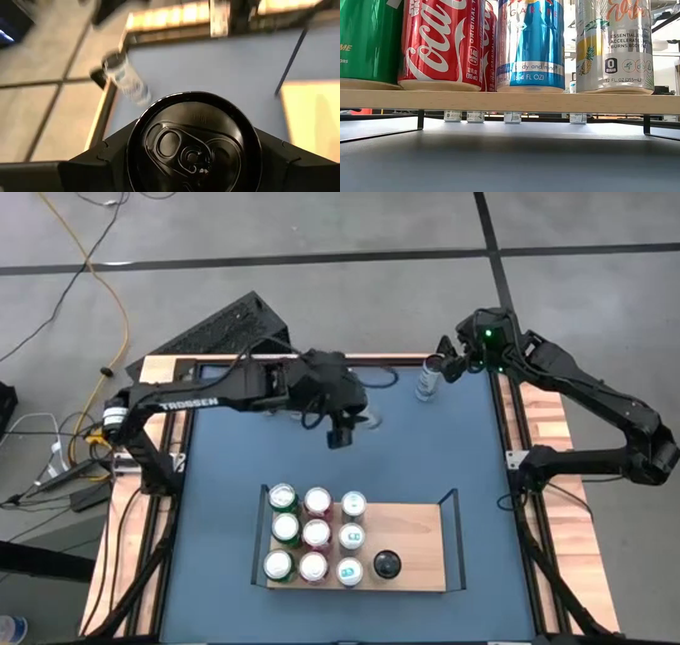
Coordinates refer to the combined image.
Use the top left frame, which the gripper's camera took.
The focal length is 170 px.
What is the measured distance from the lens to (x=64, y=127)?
157.2 cm

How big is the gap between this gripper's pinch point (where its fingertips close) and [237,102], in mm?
331

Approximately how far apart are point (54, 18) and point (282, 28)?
10.521ft

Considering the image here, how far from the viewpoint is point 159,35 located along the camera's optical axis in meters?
0.579

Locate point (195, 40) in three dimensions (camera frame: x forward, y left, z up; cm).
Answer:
(53.7, -7.6, 17.5)

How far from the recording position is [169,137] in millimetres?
80

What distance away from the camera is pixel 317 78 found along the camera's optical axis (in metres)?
0.387

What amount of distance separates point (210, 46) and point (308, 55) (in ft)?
0.803

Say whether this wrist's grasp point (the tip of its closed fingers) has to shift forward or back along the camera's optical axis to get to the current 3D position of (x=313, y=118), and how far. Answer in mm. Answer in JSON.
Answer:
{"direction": "forward", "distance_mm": 196}

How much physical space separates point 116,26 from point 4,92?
1566mm

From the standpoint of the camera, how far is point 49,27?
2.540 metres

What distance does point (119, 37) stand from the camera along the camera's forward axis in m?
2.016

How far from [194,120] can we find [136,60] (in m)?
0.513

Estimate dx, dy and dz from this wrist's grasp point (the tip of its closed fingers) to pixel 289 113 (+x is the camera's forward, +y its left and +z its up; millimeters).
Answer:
(211, -213, -11)

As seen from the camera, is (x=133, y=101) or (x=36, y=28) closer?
(x=133, y=101)

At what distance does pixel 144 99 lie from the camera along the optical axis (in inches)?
17.34

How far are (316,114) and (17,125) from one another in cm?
232.9

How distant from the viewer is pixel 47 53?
2229 millimetres

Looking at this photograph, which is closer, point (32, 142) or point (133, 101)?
point (133, 101)

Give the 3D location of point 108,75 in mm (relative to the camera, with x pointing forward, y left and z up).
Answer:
(352, 130, 44)

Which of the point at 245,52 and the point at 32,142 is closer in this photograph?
the point at 245,52

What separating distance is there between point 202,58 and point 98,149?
1.528 feet

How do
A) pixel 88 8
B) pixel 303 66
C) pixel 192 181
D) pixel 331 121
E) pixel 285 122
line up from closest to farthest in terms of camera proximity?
pixel 192 181, pixel 331 121, pixel 285 122, pixel 303 66, pixel 88 8

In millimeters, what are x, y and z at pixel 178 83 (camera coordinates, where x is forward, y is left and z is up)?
(475, -20, 38)

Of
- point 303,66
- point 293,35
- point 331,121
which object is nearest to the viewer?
point 331,121

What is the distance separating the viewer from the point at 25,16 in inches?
97.50

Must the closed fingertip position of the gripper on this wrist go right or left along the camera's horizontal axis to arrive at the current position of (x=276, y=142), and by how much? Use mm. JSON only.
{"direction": "right", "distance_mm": 34}
